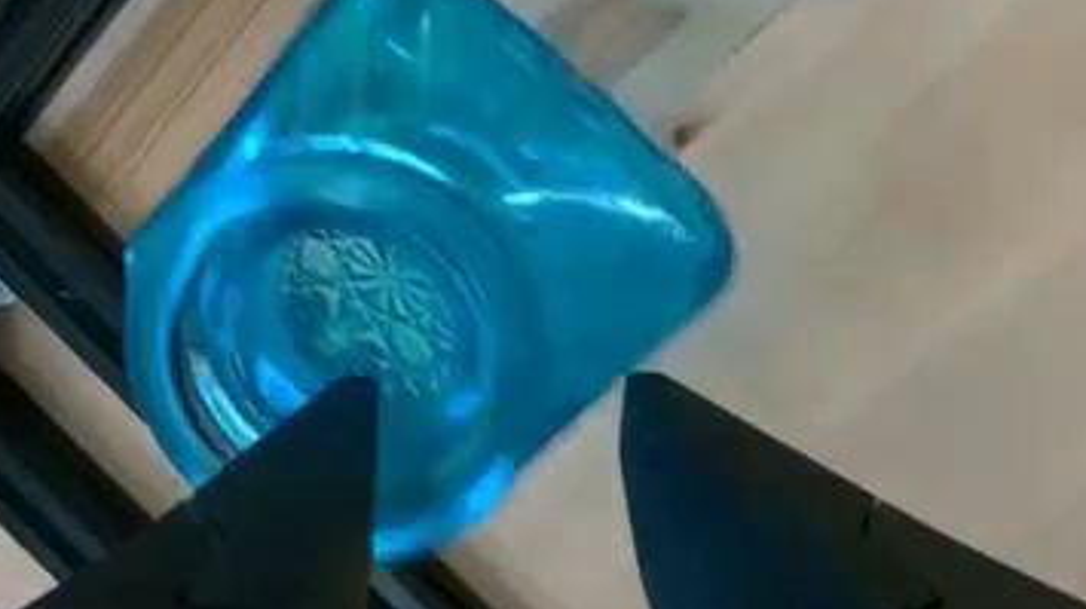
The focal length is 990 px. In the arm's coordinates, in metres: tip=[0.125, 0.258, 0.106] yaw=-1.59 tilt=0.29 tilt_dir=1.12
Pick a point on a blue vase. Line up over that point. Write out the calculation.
Blue vase: at (417, 286)
Going straight down, the gripper lands at: (539, 369)
Error right in the picture ≈ -0.015 m
Error up in the picture ≈ 0.011 m
Picture right, in the arm's axes = (cos(yaw), sin(yaw)) = (cos(-1.59), sin(-1.59)) = (-0.019, -1.000)
Picture up, in the arm's axes = (-sin(yaw), cos(yaw)) = (1.000, -0.019)
Move = error right · picture right + error up · picture up = -0.015 · (-0.019, -1.000) + 0.011 · (1.000, -0.019) = (0.011, 0.015) m
Goal = tip + move = (0.125, 0.258) + (0.011, 0.015) = (0.136, 0.273) m
Length of the move = √(0.011² + 0.015²) = 0.019 m
Lined up before moving (within 0.02 m)? 0.019 < 0.02, so yes
